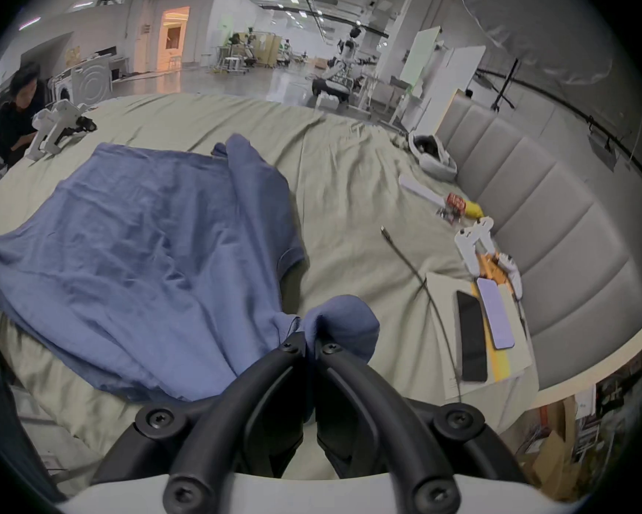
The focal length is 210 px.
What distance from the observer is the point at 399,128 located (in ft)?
10.22

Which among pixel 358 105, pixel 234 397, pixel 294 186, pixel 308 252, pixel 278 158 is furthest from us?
pixel 358 105

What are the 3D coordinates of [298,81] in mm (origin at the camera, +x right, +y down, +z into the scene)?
(-478, -4036, 3696)

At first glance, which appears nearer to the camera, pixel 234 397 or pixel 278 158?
pixel 234 397

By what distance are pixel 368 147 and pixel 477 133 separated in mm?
456

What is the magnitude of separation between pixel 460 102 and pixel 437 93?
2413 mm

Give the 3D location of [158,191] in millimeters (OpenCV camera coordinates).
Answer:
(-274, -109, 273)

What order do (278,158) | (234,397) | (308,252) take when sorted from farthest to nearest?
1. (278,158)
2. (308,252)
3. (234,397)

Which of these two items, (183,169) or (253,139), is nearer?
(183,169)

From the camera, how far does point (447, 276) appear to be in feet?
1.16

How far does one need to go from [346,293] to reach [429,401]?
0.628ft

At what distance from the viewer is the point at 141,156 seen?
30.6cm

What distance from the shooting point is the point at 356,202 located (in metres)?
0.40

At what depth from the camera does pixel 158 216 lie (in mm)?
248

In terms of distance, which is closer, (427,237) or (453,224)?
(427,237)

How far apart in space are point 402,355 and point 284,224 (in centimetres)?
23.8

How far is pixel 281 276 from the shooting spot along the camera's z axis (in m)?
0.26

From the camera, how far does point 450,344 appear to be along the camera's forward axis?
26.7 centimetres

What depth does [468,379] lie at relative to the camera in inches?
9.18

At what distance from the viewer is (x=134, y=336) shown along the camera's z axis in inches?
6.17

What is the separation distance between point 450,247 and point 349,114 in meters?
3.30

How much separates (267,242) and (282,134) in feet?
1.36

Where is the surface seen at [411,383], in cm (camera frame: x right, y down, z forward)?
(11.7, 16.2, 22.3)
